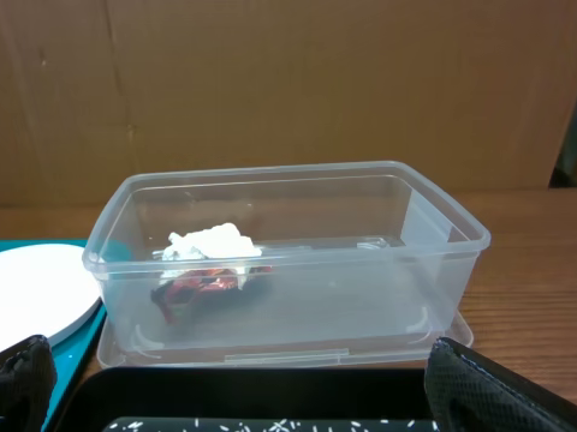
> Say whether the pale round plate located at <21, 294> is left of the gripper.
Yes.
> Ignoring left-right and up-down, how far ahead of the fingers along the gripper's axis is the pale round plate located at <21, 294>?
Around 26.4 cm.
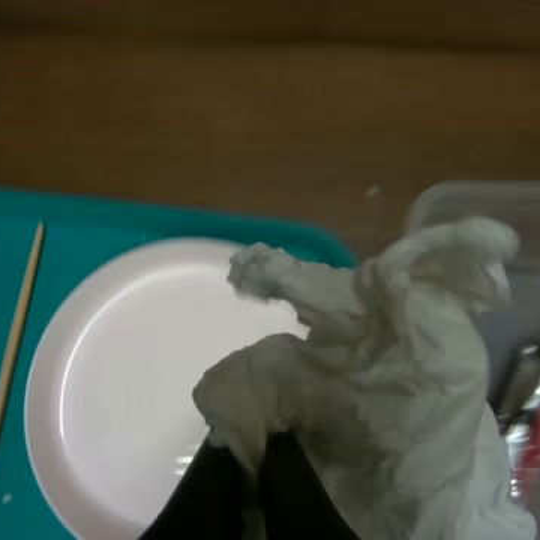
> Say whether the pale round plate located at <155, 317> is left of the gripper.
Yes.
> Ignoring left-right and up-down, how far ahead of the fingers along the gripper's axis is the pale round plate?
Around 19.2 cm.
